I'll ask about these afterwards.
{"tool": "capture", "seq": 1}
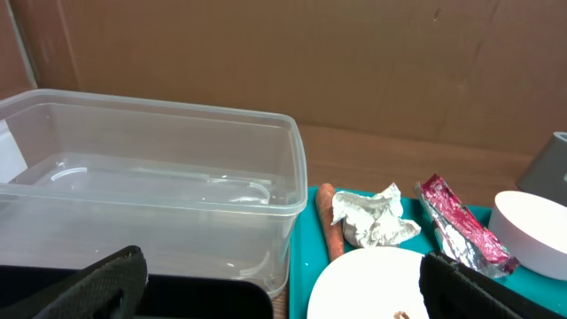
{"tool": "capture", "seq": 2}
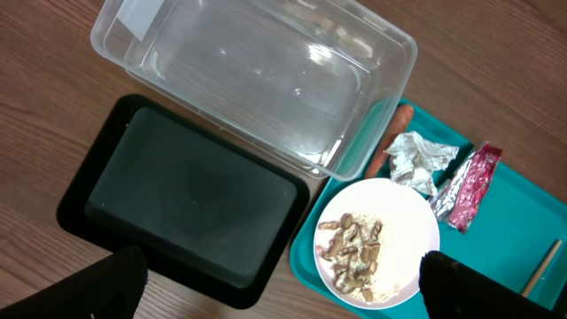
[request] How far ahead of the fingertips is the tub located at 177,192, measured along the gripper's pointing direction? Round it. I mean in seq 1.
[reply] 9 inches
